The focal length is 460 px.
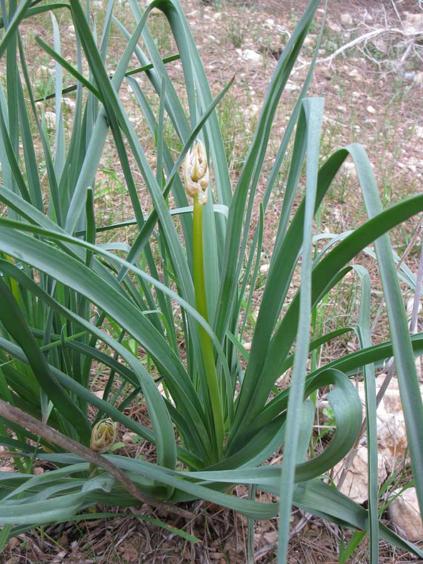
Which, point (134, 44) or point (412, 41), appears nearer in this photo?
point (134, 44)

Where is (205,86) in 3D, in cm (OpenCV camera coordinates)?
(-1, -35, 82)

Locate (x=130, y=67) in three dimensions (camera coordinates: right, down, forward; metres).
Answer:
(-0.44, -1.16, 2.49)

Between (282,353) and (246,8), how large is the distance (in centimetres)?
325

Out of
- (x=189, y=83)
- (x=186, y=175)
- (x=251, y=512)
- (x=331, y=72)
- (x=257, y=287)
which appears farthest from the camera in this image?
(x=331, y=72)

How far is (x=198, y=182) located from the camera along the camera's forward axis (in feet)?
1.68

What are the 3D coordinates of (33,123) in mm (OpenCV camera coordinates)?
(-710, -631, 1841)

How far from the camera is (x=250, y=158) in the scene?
1.82 ft

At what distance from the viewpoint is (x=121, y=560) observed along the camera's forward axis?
0.77 meters

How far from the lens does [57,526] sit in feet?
2.70

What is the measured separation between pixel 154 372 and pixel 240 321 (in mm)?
296

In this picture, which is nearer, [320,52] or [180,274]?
[180,274]

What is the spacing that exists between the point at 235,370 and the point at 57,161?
0.52m

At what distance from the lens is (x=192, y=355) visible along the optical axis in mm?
802

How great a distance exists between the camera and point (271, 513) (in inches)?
24.0

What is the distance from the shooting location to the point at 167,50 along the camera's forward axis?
2555 mm

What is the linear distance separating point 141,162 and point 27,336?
0.27 metres

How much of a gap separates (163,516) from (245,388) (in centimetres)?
33

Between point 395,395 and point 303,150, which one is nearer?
point 303,150

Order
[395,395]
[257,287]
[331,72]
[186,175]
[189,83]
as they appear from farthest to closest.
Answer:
1. [331,72]
2. [257,287]
3. [395,395]
4. [189,83]
5. [186,175]

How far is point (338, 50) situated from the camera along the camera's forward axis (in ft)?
8.70

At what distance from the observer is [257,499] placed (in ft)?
2.94

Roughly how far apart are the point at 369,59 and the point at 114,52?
149 cm
